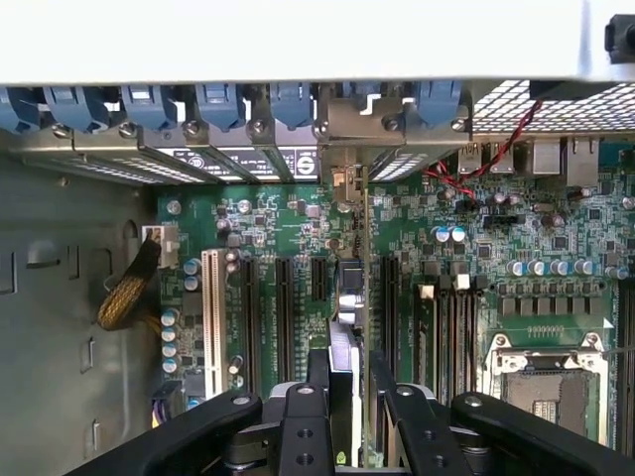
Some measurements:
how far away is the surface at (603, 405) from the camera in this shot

23.4 cm

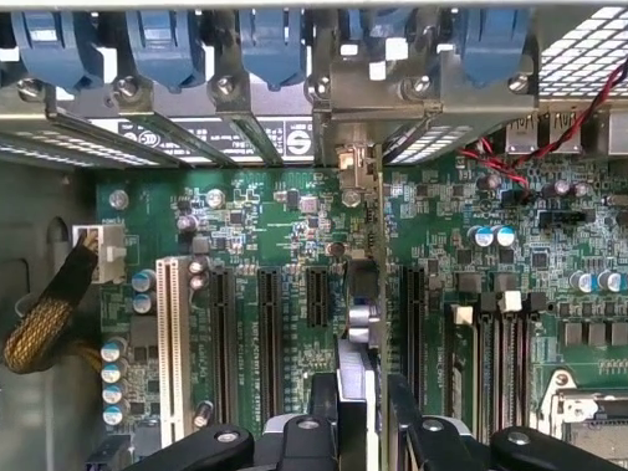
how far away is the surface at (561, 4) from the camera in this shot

6.1 cm

